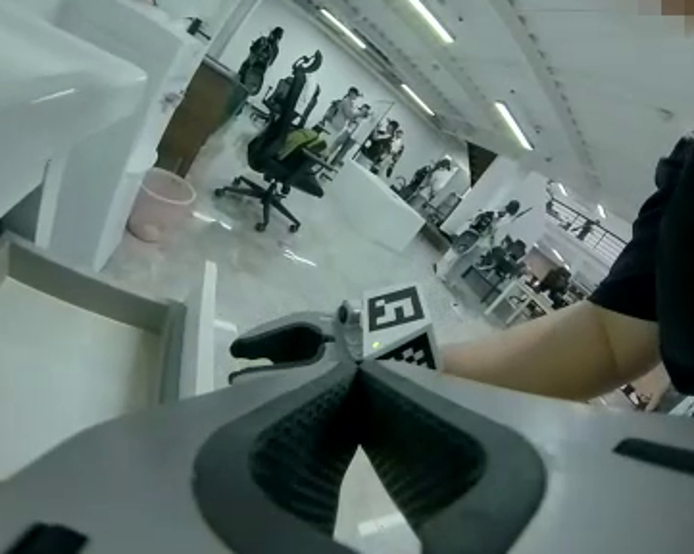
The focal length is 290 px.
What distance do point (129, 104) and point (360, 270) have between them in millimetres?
2396

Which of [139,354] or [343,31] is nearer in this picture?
[139,354]

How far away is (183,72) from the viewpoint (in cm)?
60.8

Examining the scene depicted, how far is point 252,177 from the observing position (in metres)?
2.62

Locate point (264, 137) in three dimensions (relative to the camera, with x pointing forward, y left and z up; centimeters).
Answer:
(176.0, 56.7, 92.3)

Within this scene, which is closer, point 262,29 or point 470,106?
point 262,29

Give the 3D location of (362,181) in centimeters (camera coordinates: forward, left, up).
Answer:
(342.6, -18.8, 116.9)

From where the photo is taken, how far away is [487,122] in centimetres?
449.3

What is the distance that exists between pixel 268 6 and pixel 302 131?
416.1 centimetres

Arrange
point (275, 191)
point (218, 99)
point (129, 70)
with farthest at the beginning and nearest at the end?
point (275, 191) → point (218, 99) → point (129, 70)

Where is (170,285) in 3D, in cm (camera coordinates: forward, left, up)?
(111.3, 73.0, -5.5)

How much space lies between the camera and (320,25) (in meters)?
3.90

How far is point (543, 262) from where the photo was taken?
4.49 m

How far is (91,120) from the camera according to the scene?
189mm

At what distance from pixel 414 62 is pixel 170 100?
5.20m

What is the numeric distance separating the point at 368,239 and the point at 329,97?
9.548 ft

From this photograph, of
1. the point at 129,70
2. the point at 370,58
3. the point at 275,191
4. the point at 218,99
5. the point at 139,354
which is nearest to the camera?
the point at 129,70

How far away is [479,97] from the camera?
4.16 m

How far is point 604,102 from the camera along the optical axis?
2131 millimetres

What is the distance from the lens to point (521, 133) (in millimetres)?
3848

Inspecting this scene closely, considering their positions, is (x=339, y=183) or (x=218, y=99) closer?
(x=218, y=99)

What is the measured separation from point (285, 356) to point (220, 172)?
2441mm

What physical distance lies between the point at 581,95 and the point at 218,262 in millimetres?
3967
